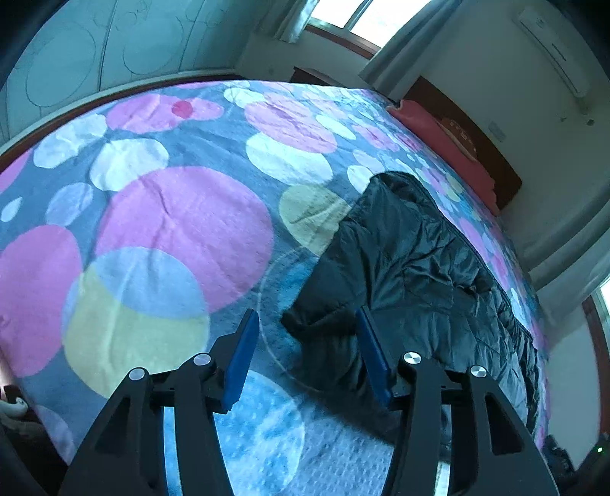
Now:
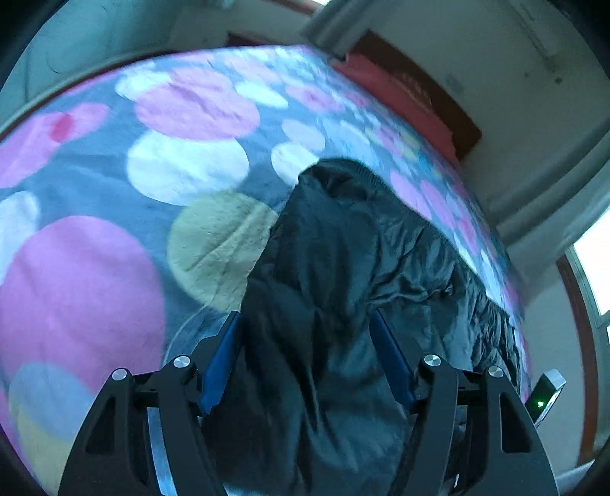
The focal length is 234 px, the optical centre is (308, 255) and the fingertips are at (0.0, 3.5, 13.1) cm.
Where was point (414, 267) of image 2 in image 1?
[444, 258]
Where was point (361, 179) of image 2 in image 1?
[414, 188]
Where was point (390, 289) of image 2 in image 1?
[423, 264]
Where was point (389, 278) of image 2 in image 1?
[424, 256]
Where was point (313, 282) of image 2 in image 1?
[376, 236]
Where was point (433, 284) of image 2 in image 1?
[458, 279]
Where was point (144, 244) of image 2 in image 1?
[261, 199]
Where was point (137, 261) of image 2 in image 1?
[256, 207]
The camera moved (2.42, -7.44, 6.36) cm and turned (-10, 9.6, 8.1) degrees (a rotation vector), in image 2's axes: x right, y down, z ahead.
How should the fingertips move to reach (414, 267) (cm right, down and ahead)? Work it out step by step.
Match in image 1: (444, 258)
Lens distortion: noticeable, but triangulation still works here
Corrected for the turn = (444, 258) rotated by (10, -9.6, -8.1) degrees = (394, 203)
Disparity in y = 203 − 267 = -64 px
Pixels from centre = 203 − 255 = -52 px
Depth = (focal length × move down − pixels from centre × move ahead) ÷ disparity = (234 × (-7.44) − (-52) × 6.36) ÷ (-64) = (-1740.96 − (-330.72)) ÷ (-64) = -1410.24 ÷ (-64) = 22.0 cm
Right of the camera ≈ 10.8 cm
Down from the camera ≈ 1.2 cm
Offset = (right, down, depth) − fingertips = (10.8, 1.2, 22.0) − (0.0, 3.5, 13.1) = (10.8, -2.3, 8.9) cm
Would closing now pinch that exact spot? no
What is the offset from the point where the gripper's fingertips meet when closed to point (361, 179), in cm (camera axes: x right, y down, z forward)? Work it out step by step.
Match in image 1: (414, 188)
Lens distortion: too large to triangulate
Estimated depth ≈ 20.0 cm
Right of the camera ≈ 4.8 cm
Down from the camera ≈ -6.9 cm
Offset = (right, down, depth) − fingertips = (4.8, -6.9, 20.0) − (0.0, 3.5, 13.1) = (4.8, -10.4, 6.9) cm
Would closing now pinch that exact spot? no
